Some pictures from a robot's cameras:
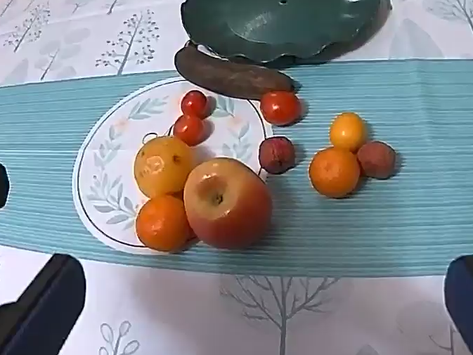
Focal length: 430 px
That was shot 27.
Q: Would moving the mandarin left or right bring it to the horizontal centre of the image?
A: right
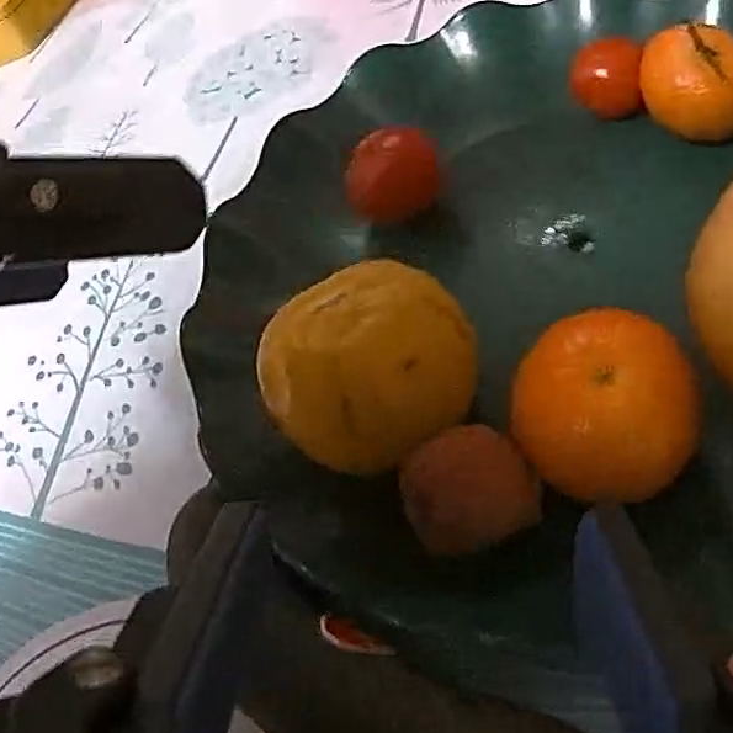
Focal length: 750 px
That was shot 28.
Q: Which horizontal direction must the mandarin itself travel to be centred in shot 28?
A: left
